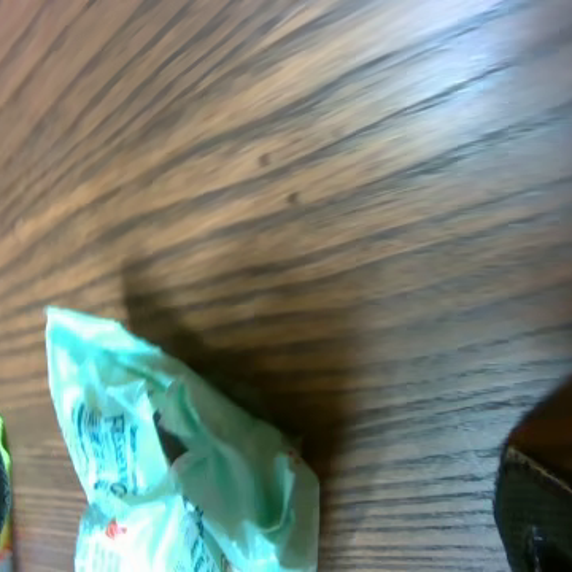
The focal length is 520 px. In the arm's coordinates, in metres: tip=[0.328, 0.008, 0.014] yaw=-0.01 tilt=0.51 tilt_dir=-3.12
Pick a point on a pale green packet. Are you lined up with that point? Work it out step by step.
Pale green packet: pixel (207, 510)
Going straight down, the gripper lands at: (303, 399)
Offset right in the image ≈ -0.006 m
Offset up in the image ≈ -0.009 m
Image right, in the arm's axes = (cos(yaw), sin(yaw)) = (cos(-0.01), sin(-0.01)) = (1.000, -0.010)
Image up, in the arm's axes = (-sin(yaw), cos(yaw)) = (0.010, 1.000)
Move = offset right × image right + offset up × image up = -0.006 × (1.000, -0.010) + (-0.009) × (0.010, 1.000) = (-0.006, -0.009) m
Target = tip + move = (0.328, 0.008) + (-0.006, -0.009) = (0.322, -0.001) m
Length of the move = √((-0.006)² + (-0.009)²) = 0.011 m
Lined up (within 0.02 m)? 0.011 < 0.02, so yes
